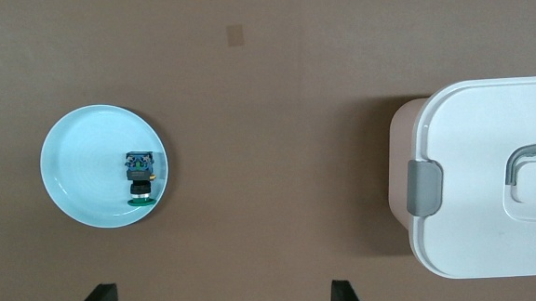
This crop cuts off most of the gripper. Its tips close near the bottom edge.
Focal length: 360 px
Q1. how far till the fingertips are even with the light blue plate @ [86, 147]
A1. 37.4 centimetres

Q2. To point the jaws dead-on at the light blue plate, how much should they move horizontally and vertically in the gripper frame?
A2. left by 23.3 centimetres; up by 3.6 centimetres

